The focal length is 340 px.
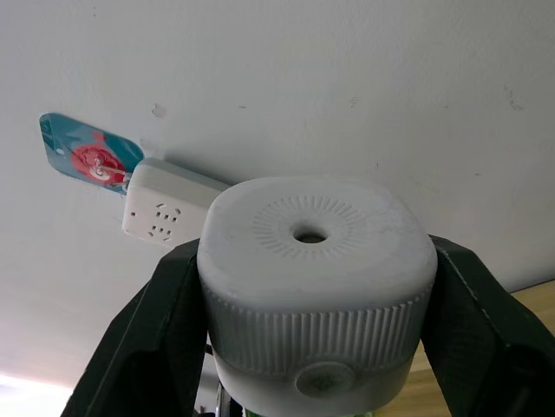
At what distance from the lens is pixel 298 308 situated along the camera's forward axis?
65mm

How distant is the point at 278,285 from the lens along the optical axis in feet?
0.221

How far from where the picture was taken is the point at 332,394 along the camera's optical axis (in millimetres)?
76

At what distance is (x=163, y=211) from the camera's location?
10.23 inches

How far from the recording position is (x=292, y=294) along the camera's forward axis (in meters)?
0.066

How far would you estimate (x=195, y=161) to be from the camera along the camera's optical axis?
0.268m

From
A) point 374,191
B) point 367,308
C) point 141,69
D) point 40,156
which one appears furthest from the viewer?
point 40,156

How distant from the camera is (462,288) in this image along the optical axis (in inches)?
2.68

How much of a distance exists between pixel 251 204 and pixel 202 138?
17.1cm

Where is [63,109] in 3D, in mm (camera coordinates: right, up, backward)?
(-155, 70, -239)

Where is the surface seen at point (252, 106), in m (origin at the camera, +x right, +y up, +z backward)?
(-0.017, 0.067, -0.226)

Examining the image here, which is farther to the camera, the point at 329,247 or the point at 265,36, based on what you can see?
the point at 265,36

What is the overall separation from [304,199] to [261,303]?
0.039m

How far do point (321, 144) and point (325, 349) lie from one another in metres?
0.192

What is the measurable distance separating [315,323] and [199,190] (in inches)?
8.01

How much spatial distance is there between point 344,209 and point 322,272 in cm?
2.7

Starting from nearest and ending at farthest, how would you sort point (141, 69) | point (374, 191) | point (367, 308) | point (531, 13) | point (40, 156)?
point (367, 308) < point (374, 191) < point (531, 13) < point (141, 69) < point (40, 156)

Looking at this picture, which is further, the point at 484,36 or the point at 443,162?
the point at 443,162

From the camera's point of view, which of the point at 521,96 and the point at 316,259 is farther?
the point at 521,96

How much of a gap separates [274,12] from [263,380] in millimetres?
180

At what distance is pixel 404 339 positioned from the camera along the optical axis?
0.073m

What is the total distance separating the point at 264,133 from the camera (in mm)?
242

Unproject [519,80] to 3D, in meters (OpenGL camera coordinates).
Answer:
(0.136, 0.071, -0.188)
